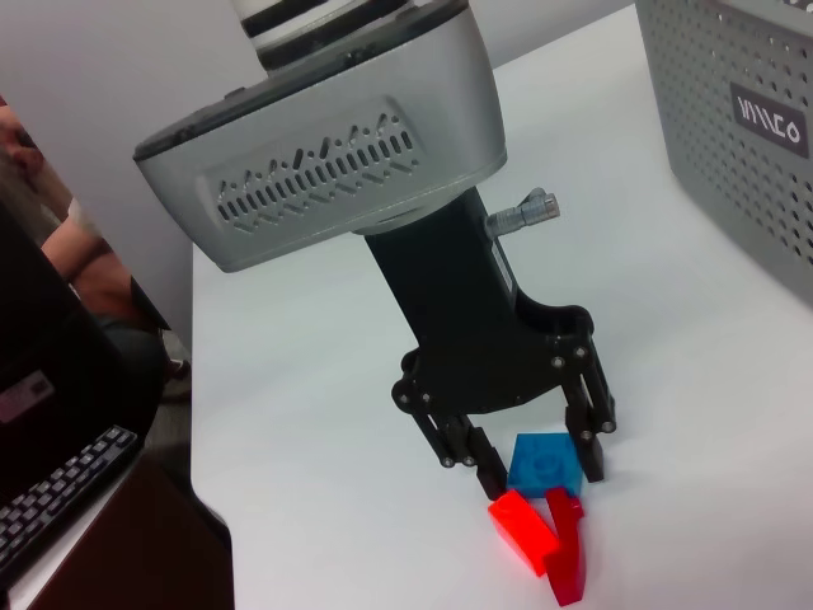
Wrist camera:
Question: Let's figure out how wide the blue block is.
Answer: Somewhere near 1.3 in.

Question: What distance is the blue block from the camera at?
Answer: Roughly 14.1 in from the viewpoint.

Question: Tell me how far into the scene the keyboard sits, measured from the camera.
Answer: The keyboard sits about 31.1 in away.

